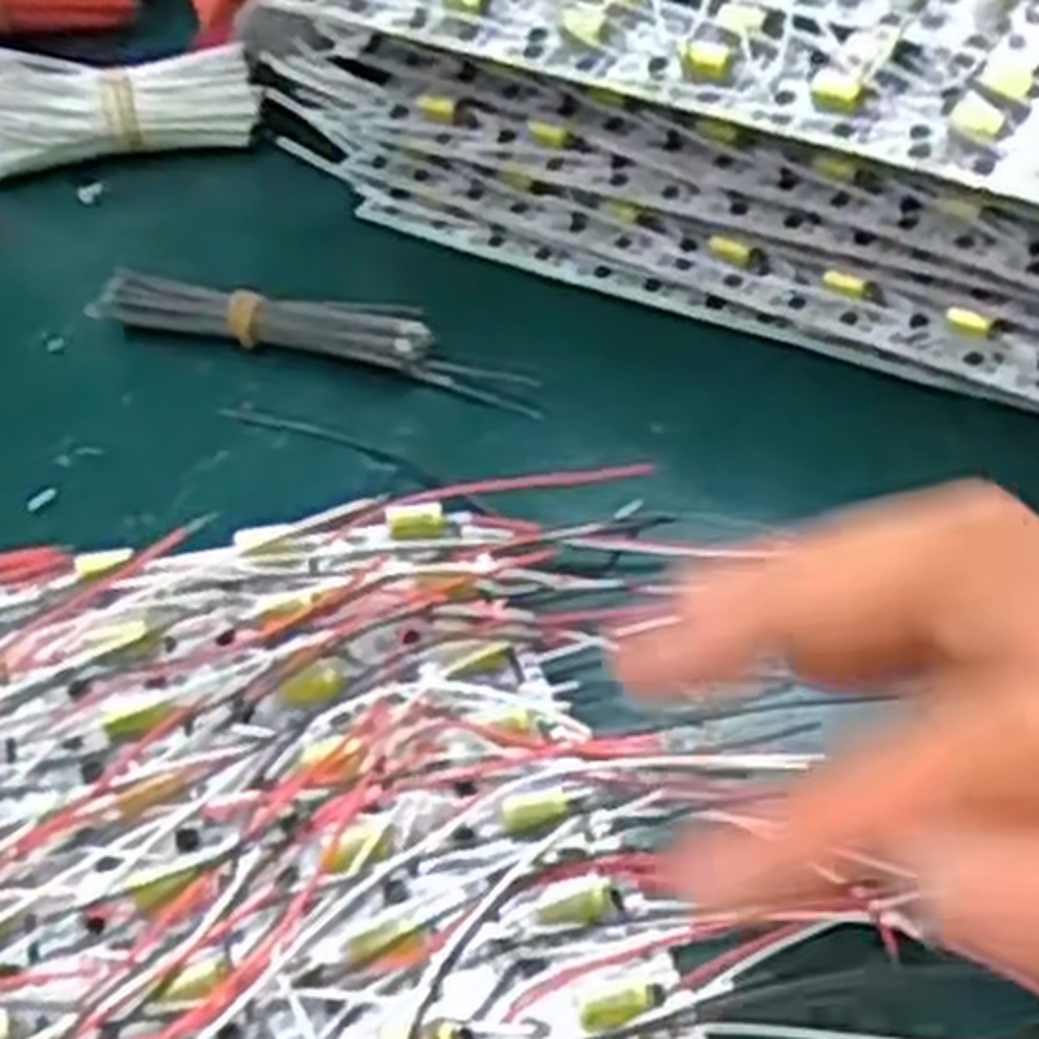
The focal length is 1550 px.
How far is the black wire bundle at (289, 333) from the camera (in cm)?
41.5
